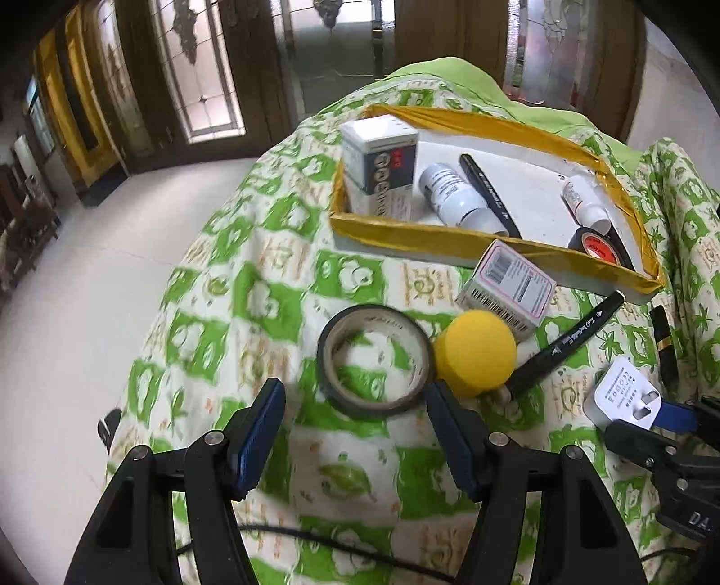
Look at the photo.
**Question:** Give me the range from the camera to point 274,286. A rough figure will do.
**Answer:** 16 cm

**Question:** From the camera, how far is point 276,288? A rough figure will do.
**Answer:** 16 cm

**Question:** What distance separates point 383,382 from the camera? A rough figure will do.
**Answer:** 14 cm

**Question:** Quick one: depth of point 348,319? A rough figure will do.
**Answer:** 14 cm

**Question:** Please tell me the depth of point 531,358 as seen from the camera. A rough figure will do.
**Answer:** 14 cm

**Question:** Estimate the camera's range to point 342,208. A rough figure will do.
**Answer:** 18 cm

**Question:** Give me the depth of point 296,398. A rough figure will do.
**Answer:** 13 cm

